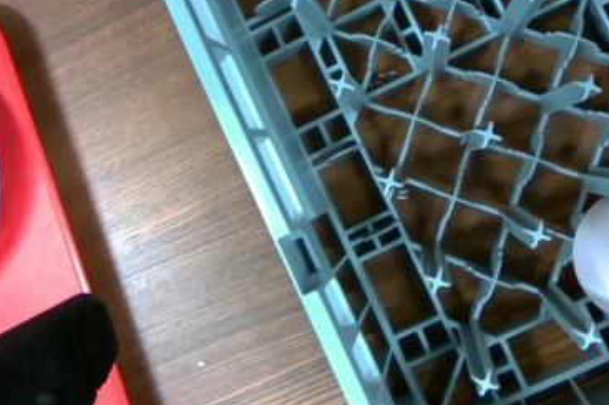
Prompt: I need to know whether the red tray at 27,274 is less than 20 cm from the hand's fingertips. Write 1 for yes and 0 for no.
Response: 0

